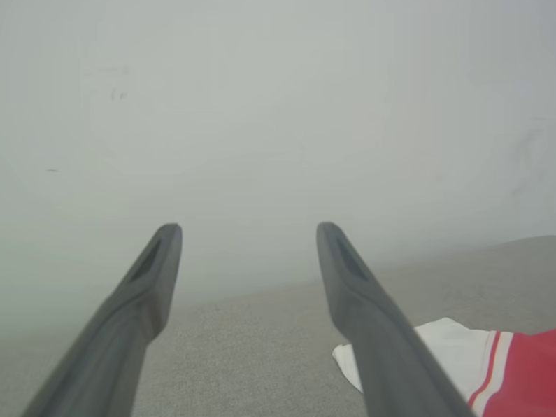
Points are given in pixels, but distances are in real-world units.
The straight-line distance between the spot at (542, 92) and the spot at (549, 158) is 15.2 cm.
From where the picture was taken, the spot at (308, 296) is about 44.2 cm away.
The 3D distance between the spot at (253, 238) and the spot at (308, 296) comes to 18.1 cm.
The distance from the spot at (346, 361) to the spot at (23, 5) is 54.7 cm.
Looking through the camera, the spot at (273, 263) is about 62.2 cm away.
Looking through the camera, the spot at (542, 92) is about 67.4 cm away.
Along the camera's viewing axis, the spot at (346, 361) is 32.4 cm out.
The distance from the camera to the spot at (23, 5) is 38.9 cm.
